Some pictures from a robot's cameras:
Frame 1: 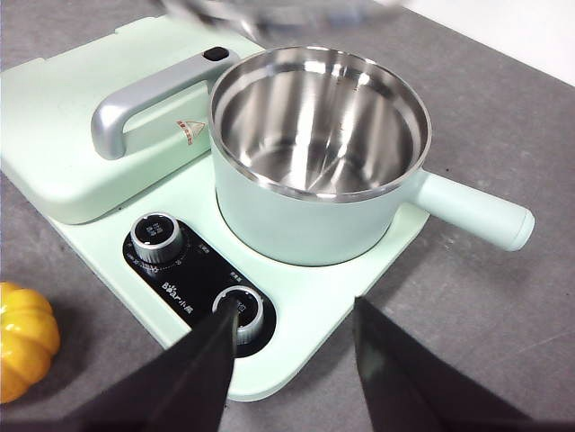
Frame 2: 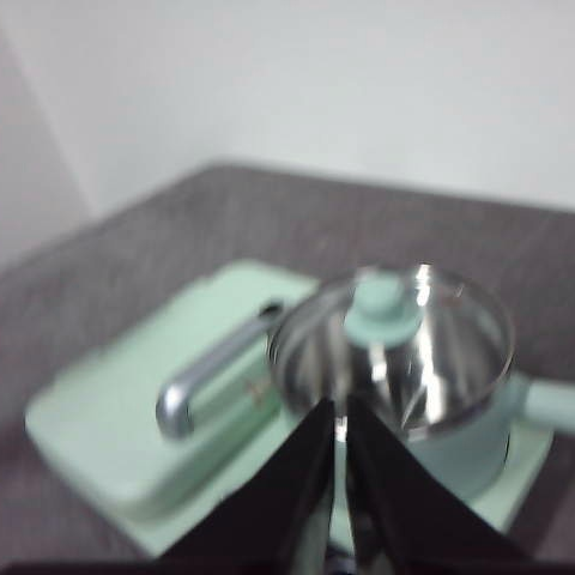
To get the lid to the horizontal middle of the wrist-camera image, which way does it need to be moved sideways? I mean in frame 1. right
